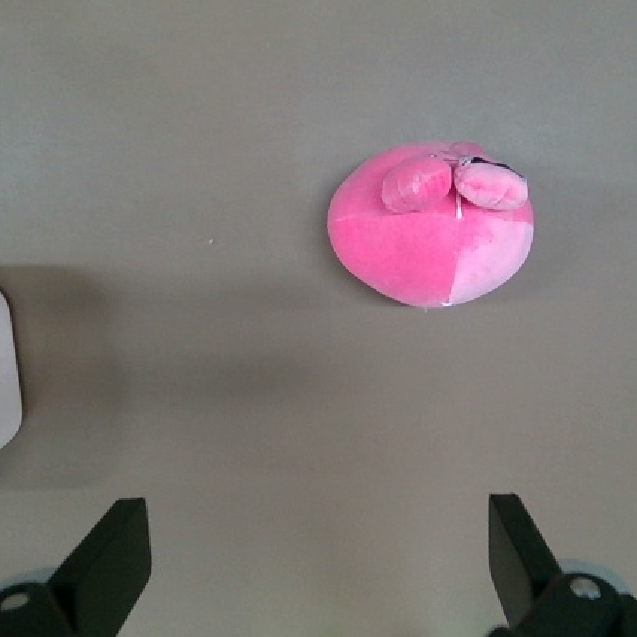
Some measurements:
In your own frame, how far and which ways do you need to move to touch the toy @ x=431, y=218? [cm] Number only. Positive means right and down and forward.
Answer:
7, -9, 30
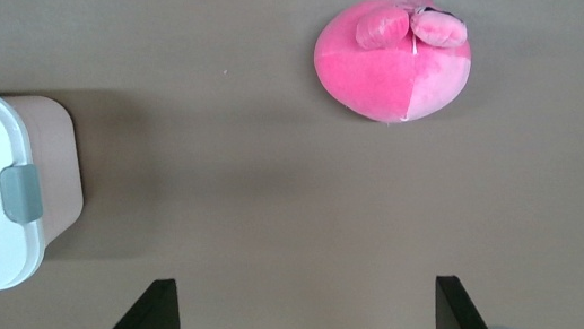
In your own frame, how far and which ways do you need to move to touch the toy @ x=392, y=57? [cm] Number only. Positive means right and down and forward.
Answer:
7, -10, 30
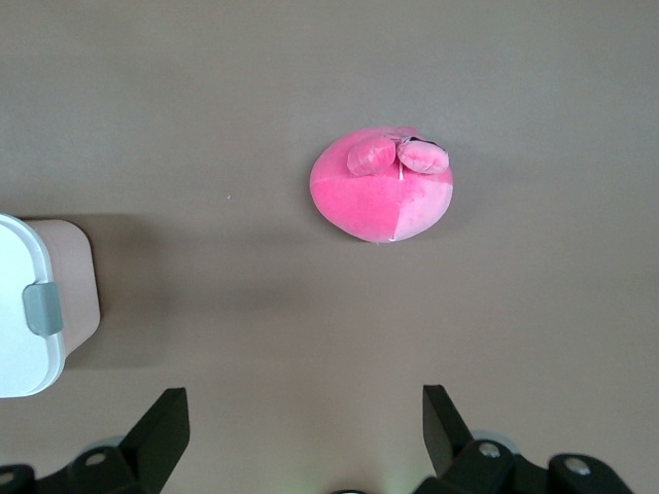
In your own frame, how far and which ways do you need to move to touch the toy @ x=381, y=184? [cm] Number only. Count right and down and forward as positive.
Answer:
7, -10, 30
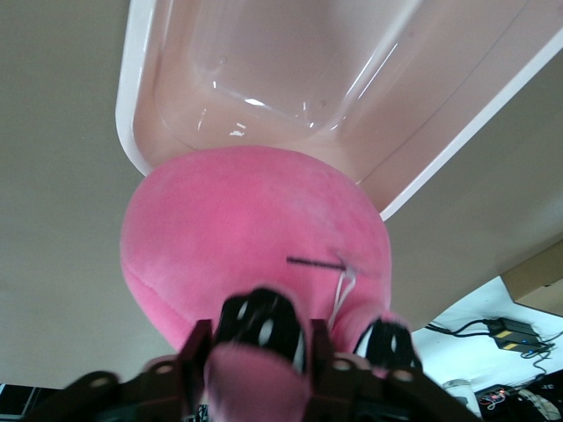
In your own frame, how far and which ways do you need to move to touch the toy @ x=257, y=241? [cm] Number only. Count right and down and forward as positive.
Answer:
0, -4, 3
